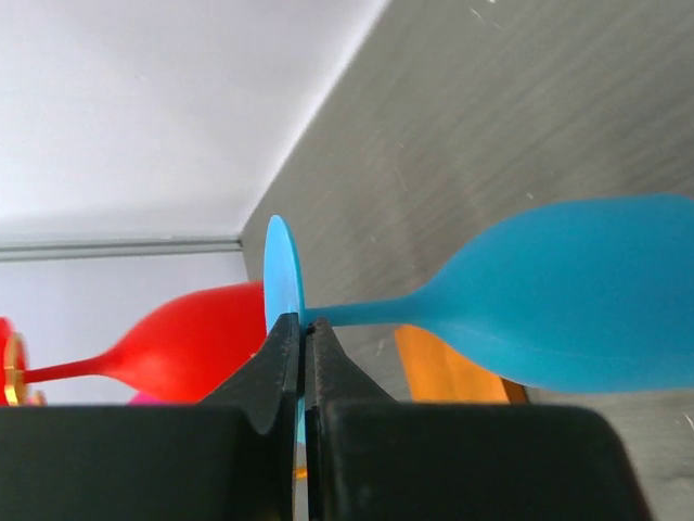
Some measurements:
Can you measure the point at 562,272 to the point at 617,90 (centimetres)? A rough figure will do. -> Roughly 20 centimetres.
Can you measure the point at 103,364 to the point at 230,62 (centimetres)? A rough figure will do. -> Roughly 41 centimetres.
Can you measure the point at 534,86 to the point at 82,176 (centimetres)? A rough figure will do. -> Roughly 64 centimetres.
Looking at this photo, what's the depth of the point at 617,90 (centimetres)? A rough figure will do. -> Roughly 30 centimetres.
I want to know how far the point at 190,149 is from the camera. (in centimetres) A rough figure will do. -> Roughly 69 centimetres.
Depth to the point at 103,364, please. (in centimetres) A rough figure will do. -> Roughly 28 centimetres.
